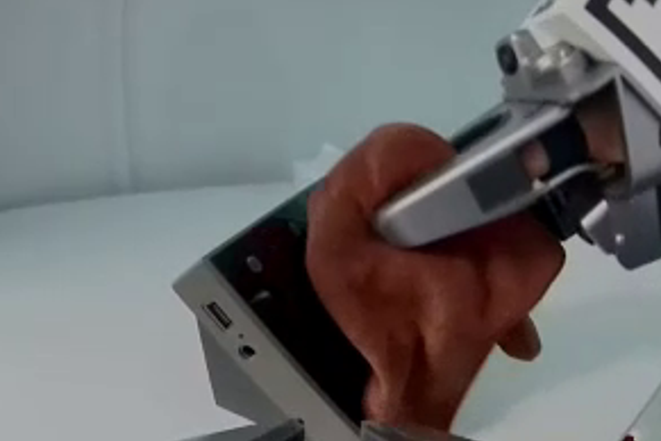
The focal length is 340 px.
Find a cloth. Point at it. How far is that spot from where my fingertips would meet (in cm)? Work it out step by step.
Where the fingertips would meet: at (354, 417), depth ≈ 11.0 cm
Cloth: at (428, 314), depth ≈ 16.9 cm
Ahead = object depth − fingertip depth = 16.9 − 11.0 = 5.9 cm
Right of the fingertips ≈ 4.1 cm
Down from the fingertips ≈ -2.5 cm
Straight-line distance = √(ahead² + right² + down²) = √(5.9² + 4.1² + (-2.5)²) = 7.6 cm
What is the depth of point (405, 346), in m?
0.17
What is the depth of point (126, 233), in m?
0.40
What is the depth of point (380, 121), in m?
0.73
